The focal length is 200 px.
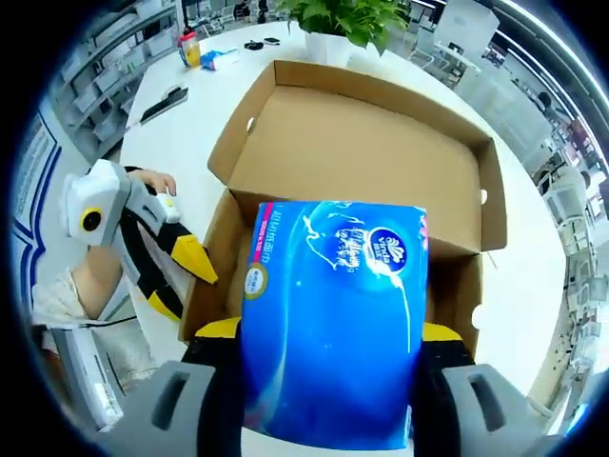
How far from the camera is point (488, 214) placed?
183mm

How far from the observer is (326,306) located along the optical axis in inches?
2.82

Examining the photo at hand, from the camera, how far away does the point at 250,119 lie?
175 mm

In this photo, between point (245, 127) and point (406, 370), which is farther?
point (245, 127)

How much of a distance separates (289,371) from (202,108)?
0.530 metres

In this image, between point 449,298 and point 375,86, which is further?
point 449,298

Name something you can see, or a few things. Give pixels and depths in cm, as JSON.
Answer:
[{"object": "blue tissue pack", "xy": [333, 324], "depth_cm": 6.9}, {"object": "open shoe box", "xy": [371, 143], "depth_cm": 19.2}]

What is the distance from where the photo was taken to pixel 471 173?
20.2 cm

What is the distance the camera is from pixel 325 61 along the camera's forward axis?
43.2 cm

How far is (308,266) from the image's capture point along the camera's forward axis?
7.9 centimetres

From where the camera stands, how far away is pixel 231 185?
0.172m

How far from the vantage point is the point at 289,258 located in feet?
0.265

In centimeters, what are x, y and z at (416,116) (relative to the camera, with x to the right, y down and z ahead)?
(12.1, -14.7, 20.2)

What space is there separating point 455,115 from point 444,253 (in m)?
0.176

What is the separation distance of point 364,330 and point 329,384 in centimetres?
2.7

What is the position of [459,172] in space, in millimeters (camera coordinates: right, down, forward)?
(173, -74, 199)

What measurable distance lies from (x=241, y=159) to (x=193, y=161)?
200 mm

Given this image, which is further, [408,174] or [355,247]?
[408,174]
